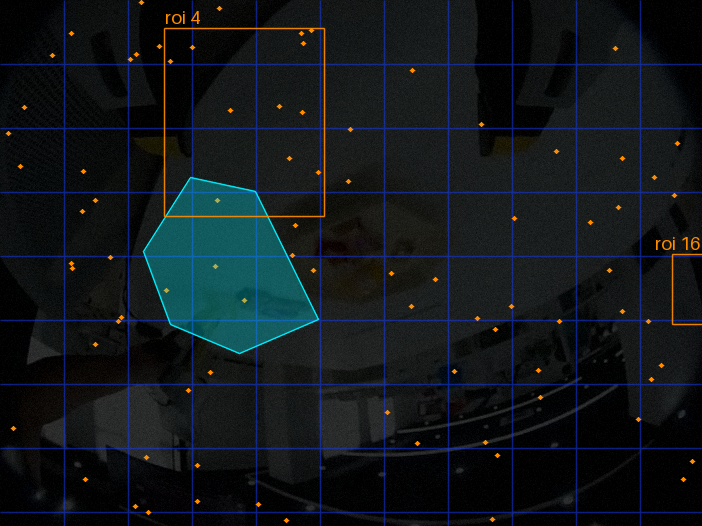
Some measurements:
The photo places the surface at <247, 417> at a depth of 149 inches.
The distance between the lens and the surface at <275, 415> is 140 inches.
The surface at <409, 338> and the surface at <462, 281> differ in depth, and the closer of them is the surface at <462, 281>.
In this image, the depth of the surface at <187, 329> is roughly 13 inches.
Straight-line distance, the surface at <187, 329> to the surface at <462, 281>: 20 inches.
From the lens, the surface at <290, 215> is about 10 inches away.
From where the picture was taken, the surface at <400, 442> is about 196 inches away.
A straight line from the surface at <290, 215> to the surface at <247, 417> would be 201 inches long.
